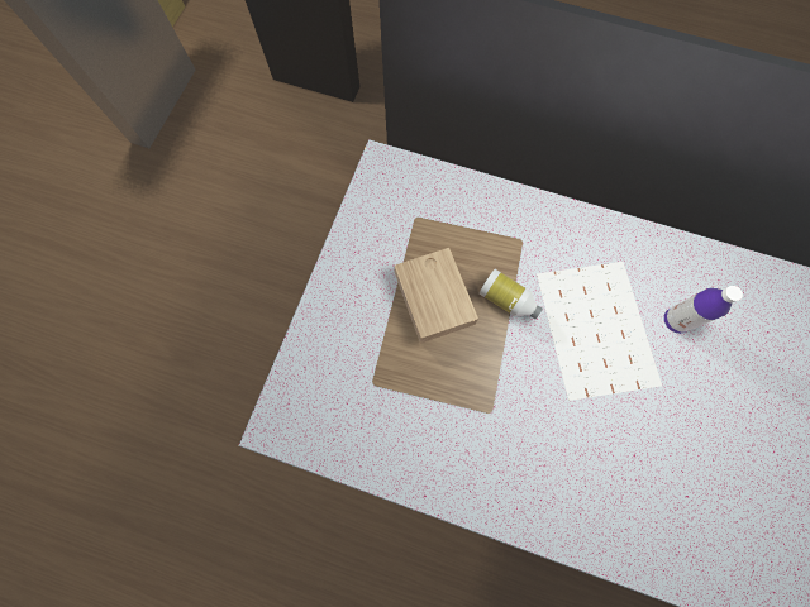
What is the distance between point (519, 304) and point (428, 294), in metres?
0.198
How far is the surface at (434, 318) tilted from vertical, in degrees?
90
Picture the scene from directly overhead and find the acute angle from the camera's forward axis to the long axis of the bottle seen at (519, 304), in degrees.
56
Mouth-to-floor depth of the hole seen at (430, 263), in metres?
0.006
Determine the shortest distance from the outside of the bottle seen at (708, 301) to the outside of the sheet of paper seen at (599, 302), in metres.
0.050
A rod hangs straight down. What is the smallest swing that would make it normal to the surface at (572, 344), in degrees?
0
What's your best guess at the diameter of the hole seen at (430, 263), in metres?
0.027
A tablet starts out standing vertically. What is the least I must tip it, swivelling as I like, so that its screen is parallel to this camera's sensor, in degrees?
73
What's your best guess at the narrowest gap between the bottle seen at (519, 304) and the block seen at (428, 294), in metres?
0.028
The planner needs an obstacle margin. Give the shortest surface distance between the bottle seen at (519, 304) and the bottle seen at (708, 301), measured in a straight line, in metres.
0.286
